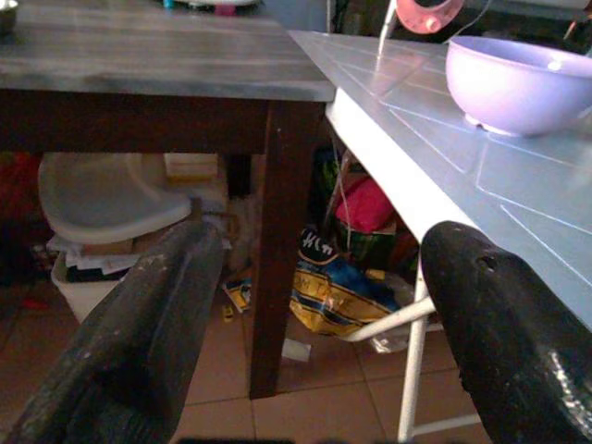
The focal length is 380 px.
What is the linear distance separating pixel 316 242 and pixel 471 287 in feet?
2.77

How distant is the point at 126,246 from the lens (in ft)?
2.59

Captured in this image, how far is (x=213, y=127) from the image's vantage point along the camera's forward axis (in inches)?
16.65

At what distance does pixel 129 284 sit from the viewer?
68 millimetres

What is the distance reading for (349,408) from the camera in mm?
837

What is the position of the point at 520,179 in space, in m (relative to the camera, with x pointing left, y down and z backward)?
(-0.156, -0.029, -0.268)

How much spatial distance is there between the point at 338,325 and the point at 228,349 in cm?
27.9

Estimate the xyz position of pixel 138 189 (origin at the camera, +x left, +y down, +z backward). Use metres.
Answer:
(0.381, -0.073, -0.887)

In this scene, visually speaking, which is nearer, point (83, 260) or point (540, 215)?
point (540, 215)

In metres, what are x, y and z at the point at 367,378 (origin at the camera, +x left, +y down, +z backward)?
(-0.160, 0.377, -0.897)

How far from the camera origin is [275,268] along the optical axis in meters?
0.57

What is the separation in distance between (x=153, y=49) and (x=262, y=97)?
145 mm

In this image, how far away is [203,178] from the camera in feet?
3.15

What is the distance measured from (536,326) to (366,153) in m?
0.29

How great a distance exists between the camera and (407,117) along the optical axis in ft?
1.16

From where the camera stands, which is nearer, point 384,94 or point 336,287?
point 384,94

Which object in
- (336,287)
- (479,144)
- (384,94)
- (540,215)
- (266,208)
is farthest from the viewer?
(336,287)

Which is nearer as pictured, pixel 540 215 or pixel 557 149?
pixel 540 215

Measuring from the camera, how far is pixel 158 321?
0.06 metres

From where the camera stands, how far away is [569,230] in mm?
219

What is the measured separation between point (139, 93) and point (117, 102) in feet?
0.09

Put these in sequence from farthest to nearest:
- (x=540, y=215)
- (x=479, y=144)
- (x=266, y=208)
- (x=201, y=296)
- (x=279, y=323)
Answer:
1. (x=279, y=323)
2. (x=266, y=208)
3. (x=479, y=144)
4. (x=540, y=215)
5. (x=201, y=296)

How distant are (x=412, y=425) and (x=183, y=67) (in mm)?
663
